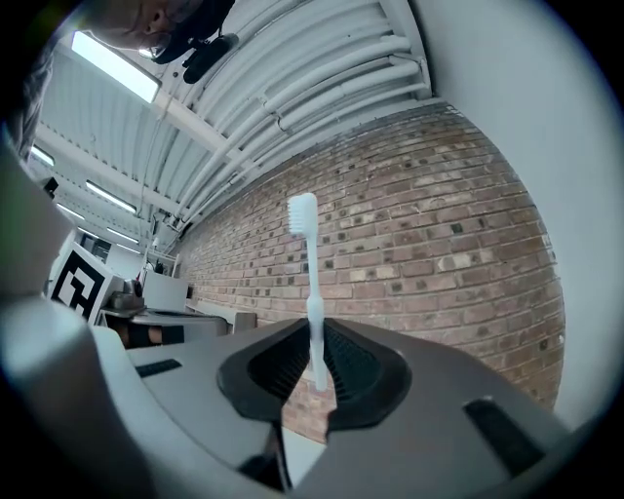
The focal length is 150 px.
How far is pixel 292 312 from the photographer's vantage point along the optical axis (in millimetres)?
627

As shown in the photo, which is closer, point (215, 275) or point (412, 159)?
point (412, 159)

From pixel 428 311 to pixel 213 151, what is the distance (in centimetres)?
186.9

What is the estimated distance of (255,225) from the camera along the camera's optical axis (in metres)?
1.016

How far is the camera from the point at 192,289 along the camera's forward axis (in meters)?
1.368

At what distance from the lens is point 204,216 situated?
6.345ft

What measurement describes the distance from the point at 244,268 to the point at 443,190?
3.762 ft

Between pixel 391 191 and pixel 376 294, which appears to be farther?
pixel 391 191

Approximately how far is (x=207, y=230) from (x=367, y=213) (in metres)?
1.950

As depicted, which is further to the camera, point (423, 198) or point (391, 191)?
point (391, 191)

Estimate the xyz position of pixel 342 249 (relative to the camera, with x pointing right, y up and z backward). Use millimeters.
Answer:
(108, -2, -608)

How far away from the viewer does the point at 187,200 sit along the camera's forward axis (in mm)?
1466

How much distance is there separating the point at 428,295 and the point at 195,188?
2.095 metres

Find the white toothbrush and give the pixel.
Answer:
(310, 284)

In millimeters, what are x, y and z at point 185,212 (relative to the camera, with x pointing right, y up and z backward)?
(-1981, 538, -1773)

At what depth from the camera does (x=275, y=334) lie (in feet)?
0.253

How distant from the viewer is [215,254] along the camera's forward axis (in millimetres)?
1246

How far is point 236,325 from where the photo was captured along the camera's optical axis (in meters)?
0.612
